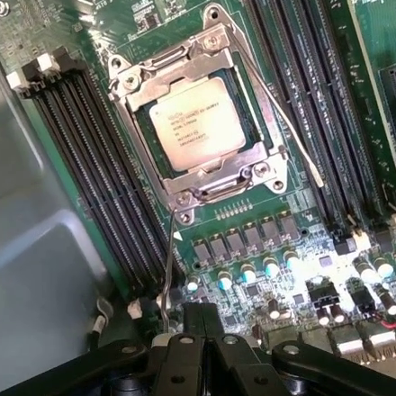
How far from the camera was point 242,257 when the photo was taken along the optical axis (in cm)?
21.5

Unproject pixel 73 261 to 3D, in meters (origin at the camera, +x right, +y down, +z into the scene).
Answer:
(-0.074, 0.038, 0.207)

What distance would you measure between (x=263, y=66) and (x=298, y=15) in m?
0.027

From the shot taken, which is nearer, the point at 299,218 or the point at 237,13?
the point at 237,13

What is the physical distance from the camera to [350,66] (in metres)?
0.167

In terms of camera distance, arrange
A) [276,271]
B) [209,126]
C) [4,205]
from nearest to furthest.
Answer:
[4,205] → [209,126] → [276,271]

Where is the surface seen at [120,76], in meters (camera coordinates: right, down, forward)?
(-0.042, -0.065, 0.187)

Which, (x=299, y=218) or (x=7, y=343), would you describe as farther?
(x=299, y=218)

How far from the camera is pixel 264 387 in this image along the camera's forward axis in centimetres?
7.9

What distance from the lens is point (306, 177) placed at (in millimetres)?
197

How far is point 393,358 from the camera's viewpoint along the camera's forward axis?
205mm

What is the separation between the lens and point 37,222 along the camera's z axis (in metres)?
0.184

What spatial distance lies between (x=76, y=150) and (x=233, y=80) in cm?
9.6

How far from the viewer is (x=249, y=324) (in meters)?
0.231

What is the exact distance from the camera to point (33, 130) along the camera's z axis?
0.203m

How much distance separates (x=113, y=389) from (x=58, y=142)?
0.149 metres

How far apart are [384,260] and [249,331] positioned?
92 millimetres

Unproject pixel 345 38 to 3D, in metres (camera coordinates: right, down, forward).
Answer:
(0.064, -0.070, 0.160)

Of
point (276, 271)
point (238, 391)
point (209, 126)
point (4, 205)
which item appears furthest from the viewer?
point (276, 271)

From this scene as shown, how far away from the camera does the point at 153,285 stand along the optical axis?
220mm

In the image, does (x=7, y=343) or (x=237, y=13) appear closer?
(x=7, y=343)

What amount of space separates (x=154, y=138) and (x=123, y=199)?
4.1 centimetres

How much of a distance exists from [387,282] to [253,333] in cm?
8.5
